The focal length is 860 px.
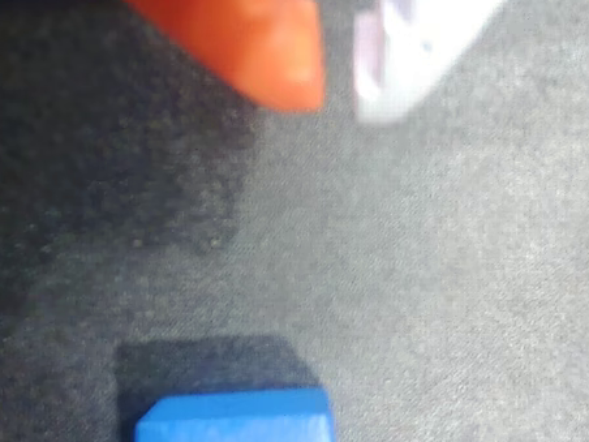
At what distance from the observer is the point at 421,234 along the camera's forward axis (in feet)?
0.545

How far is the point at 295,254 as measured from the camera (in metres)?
0.165

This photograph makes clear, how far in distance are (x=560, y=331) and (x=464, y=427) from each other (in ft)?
0.089

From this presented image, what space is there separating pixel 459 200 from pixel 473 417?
43 millimetres

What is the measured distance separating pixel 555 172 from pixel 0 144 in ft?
0.354

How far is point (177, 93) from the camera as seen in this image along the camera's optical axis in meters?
0.164

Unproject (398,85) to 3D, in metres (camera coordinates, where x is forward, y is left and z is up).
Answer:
(0.167, -0.020, 0.027)

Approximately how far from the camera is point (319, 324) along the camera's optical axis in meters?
0.165

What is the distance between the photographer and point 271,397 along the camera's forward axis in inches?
6.16

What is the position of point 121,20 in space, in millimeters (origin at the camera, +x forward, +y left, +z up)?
(164, 33, 38)

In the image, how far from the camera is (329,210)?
165 millimetres

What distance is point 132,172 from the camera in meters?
0.164

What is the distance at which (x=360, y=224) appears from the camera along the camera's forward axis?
16.6cm

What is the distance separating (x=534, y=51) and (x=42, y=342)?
112 mm

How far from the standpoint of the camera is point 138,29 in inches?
6.47

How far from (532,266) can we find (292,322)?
0.049m

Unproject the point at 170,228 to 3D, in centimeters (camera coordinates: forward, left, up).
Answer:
(16.4, 2.4, -0.1)

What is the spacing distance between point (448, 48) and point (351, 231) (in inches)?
1.62
